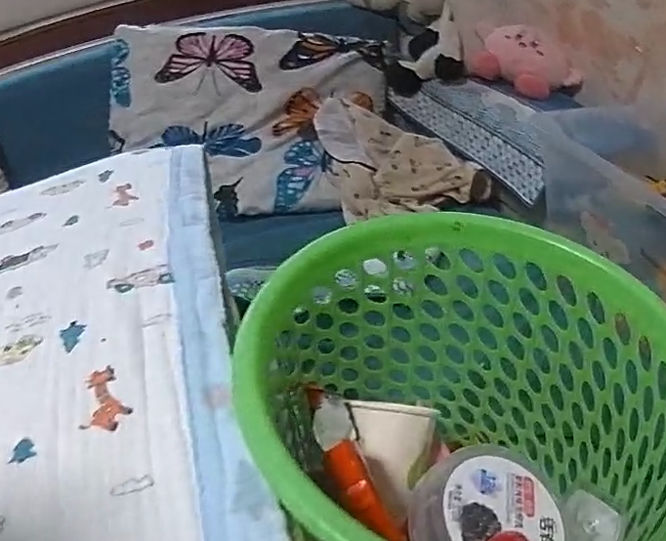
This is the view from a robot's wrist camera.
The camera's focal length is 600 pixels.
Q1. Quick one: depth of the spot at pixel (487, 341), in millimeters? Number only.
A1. 437

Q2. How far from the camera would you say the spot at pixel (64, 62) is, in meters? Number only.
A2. 1.190

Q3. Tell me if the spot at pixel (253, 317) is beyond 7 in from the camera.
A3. Yes

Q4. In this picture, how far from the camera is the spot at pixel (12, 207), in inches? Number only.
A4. 22.5

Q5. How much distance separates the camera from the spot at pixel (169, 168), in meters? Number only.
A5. 0.583

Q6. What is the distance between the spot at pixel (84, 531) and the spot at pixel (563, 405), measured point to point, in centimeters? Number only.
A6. 33.7

